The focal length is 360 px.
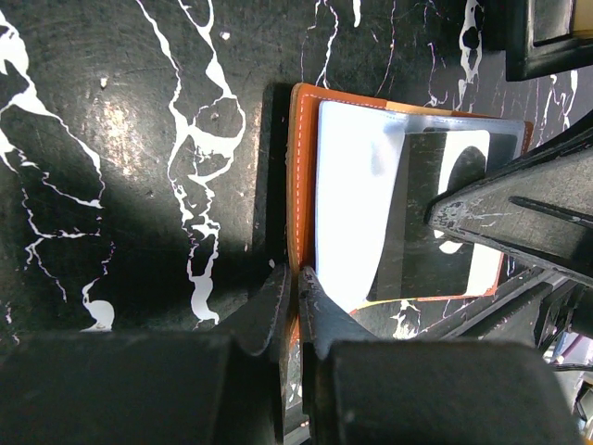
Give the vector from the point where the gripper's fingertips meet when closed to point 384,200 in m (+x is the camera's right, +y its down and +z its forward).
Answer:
(0.042, -0.031, 0.019)

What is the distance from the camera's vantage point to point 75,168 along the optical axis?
0.317 ft

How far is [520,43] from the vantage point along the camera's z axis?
169 mm

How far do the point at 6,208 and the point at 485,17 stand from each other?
0.23 m

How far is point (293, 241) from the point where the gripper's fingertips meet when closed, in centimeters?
1.8

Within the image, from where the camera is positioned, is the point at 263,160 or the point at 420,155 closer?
the point at 263,160

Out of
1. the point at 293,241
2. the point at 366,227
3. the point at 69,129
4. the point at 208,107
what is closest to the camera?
the point at 69,129

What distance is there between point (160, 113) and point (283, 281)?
0.07 meters

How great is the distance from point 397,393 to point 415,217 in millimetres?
150

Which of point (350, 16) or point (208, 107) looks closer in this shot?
point (208, 107)

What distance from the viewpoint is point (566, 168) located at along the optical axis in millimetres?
151

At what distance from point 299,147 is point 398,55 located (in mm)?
73

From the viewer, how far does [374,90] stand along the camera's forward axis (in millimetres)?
158

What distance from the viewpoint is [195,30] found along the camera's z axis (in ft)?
0.35

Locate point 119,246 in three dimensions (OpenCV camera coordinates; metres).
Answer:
(-0.054, 0.006, 0.109)

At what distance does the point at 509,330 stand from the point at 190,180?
36.5 centimetres

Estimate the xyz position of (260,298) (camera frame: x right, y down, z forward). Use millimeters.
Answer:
(-11, 21, 105)

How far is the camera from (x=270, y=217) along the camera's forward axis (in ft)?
0.46

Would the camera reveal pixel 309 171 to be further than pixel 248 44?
Yes

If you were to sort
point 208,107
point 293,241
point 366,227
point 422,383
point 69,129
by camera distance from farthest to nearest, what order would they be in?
1. point 366,227
2. point 293,241
3. point 208,107
4. point 69,129
5. point 422,383

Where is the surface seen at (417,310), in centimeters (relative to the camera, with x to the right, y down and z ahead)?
(7.8, 5.5, 23.4)

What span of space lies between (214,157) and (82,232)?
46 mm

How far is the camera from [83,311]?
4.24 inches

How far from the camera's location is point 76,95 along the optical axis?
0.09 metres

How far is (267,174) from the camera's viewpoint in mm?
135

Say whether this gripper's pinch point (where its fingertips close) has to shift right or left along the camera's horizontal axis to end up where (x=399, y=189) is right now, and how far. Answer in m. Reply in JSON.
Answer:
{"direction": "right", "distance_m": 0.050}

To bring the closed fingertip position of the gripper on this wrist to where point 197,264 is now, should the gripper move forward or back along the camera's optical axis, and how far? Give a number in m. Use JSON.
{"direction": "back", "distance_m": 0.022}
